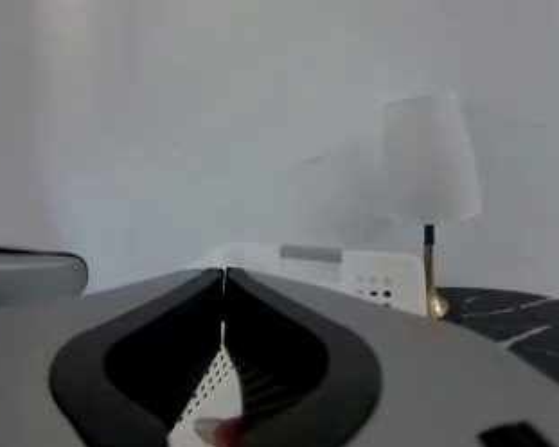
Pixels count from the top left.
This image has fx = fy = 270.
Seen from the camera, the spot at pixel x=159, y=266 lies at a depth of 646 mm.
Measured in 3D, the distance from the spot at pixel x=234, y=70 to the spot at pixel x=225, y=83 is 31 mm.
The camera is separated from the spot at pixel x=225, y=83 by 473 mm.
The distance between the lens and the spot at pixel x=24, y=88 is 529 mm.
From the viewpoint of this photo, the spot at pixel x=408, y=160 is 380 mm away.
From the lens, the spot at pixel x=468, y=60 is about 409 mm away.
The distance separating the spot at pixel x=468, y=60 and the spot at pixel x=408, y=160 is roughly 266 mm.
